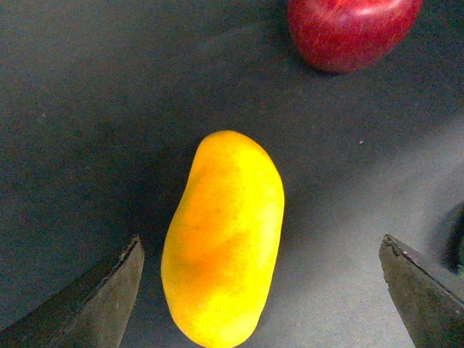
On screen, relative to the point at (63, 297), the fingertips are higher.
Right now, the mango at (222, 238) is 3.7 cm from the gripper tips.
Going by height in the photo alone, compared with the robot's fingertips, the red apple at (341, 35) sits higher.
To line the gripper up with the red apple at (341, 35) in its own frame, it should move 5.3 cm right and 5.8 cm up.
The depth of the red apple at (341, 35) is 16.2 cm.
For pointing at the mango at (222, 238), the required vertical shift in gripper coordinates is down.
